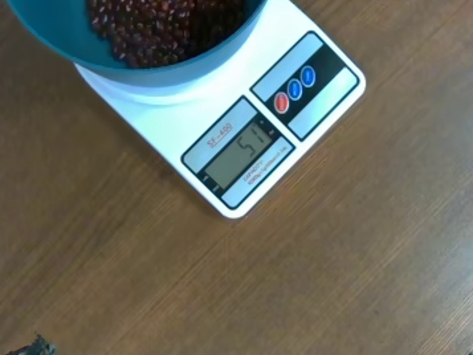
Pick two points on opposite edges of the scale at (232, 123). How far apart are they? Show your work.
True size ≈ 15.3 cm
Opposite edges: (153, 148), (295, 6)
Size in the image = √((295 - 153)² + (148 - 6)²) = 201 px
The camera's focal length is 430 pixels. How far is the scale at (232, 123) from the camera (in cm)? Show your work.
Depth = focal length · true size / size in the image = 430 · 15.3 / 201 = 32.7 cm
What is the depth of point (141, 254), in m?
0.328
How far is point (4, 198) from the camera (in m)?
0.330
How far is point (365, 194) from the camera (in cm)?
33.6
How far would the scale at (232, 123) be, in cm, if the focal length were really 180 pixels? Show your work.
Depth = focal length · true size / size in the image = 180 · 15.3 / 201 = 13.7 cm
